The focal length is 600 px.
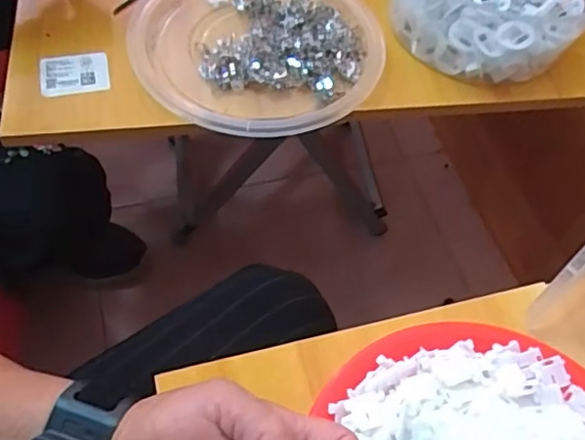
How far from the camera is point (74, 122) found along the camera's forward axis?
1.672 feet

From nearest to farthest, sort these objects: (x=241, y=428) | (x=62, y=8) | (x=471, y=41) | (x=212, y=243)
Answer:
(x=241, y=428), (x=471, y=41), (x=62, y=8), (x=212, y=243)

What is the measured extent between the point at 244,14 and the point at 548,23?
294mm

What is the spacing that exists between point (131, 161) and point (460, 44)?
0.755 meters

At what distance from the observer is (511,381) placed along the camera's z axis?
0.389 meters

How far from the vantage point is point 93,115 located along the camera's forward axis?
51.0 centimetres

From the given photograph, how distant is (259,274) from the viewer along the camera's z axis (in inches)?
19.54

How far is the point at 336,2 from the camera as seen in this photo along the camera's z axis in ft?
2.063

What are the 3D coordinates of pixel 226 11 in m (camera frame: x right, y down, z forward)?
(-0.069, -0.215, 0.617)

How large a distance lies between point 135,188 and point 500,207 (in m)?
0.718

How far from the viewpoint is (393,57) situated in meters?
0.605

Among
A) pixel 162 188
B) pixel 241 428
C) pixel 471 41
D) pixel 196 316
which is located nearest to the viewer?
pixel 241 428

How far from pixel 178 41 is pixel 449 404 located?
40.5cm

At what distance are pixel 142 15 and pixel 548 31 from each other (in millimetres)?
393

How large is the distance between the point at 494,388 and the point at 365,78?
31.0 cm

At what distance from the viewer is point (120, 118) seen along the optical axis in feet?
1.686

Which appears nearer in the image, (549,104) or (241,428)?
(241,428)

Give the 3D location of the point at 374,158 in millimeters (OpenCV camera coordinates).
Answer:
(161, -120, 1180)

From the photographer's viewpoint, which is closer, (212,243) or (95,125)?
(95,125)

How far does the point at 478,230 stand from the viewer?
47.30 inches

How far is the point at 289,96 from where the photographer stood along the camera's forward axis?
1.833ft

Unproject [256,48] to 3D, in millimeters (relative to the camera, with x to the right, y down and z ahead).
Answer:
(-35, -164, 573)

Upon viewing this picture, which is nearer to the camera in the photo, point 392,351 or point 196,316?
point 392,351
